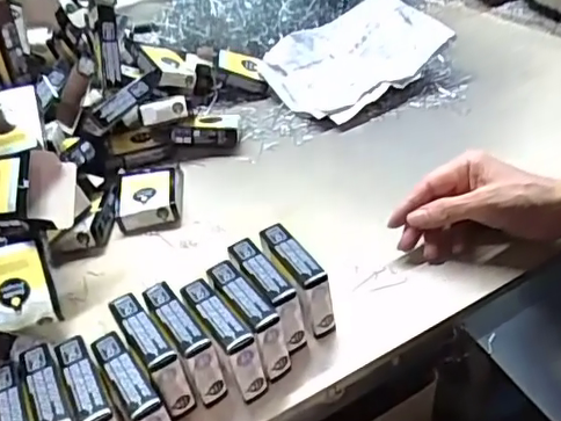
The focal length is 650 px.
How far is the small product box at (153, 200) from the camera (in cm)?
59.9
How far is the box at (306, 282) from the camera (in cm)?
46.4
